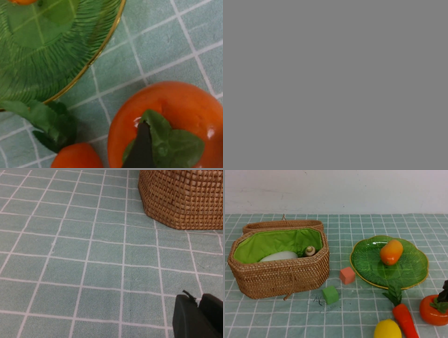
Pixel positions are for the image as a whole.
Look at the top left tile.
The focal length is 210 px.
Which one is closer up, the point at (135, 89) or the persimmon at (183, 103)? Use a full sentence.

Between the persimmon at (183, 103) and the point at (135, 89), the nearer to the camera turns out to be the persimmon at (183, 103).

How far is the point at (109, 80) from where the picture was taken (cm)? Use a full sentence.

Measured from the camera, the point at (109, 80) is 20.8 centimeters away.

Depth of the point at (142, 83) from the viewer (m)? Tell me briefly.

The depth of the point at (142, 83) is 0.194 meters.

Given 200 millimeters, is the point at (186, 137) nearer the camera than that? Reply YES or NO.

YES.

